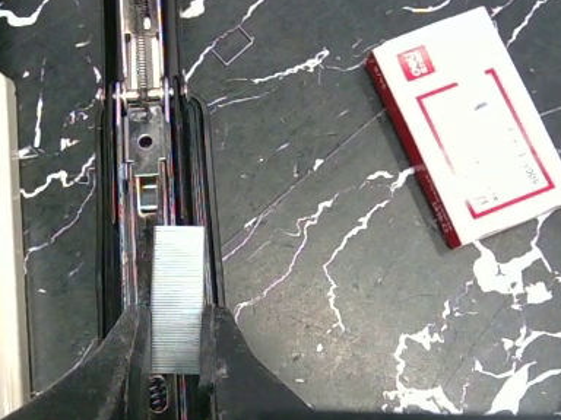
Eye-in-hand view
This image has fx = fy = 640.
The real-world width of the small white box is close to four centimetres.
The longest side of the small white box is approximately seven centimetres.
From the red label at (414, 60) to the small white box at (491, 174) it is four centimetres.
